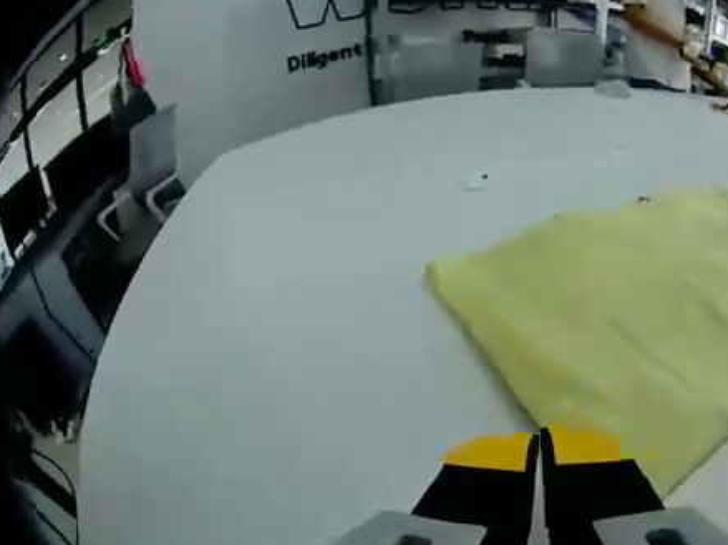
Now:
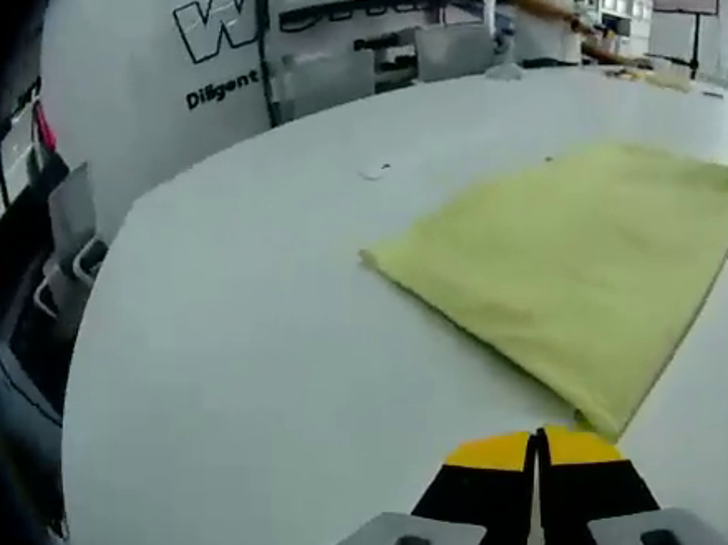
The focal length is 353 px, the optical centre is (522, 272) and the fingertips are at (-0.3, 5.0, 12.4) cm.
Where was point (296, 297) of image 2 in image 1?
[349, 302]
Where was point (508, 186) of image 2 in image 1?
[600, 223]
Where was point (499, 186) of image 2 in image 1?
[586, 220]
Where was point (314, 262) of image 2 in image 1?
[377, 268]
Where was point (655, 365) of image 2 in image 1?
[709, 444]
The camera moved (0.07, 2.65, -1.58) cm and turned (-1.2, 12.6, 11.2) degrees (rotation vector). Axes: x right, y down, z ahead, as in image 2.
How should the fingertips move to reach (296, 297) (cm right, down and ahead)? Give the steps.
In image 1: (349, 302)
Lens distortion: noticeable, but triangulation still works here
Corrected for the turn = (349, 302) rotated by (1.2, -12.6, -11.2) degrees = (251, 345)
Parallax in y = 345 - 297 = 48 px
Pixels from centre = 345 - 272 = 73 px
Depth = (focal length · move down - pixels from centre · move ahead) / parallax = (353 · 2.65 - 73 · (-1.58)) / 48 = (935.45 - (-115.34)) / 48 = 1050.79 / 48 = 21.9 cm
Right of the camera ≈ -16.6 cm
Down from the camera ≈ 1.8 cm
From the fingertips = (right, down, depth) - fingertips = (-16.6, 1.8, 21.9) - (-0.3, 5.0, 12.4) = (-16.3, -3.2, 9.5) cm
Between the fingers? no
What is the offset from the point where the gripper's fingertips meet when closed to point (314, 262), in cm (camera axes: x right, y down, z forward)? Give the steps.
In image 1: (377, 268)
Lens distortion: too large to triangulate
Estimated depth ≈ 24.5 cm
Right of the camera ≈ -16.6 cm
Down from the camera ≈ -0.8 cm
From the fingertips = (right, down, depth) - fingertips = (-16.6, -0.8, 24.5) - (-0.3, 5.0, 12.4) = (-16.3, -5.8, 12.1) cm
Between the fingers? no
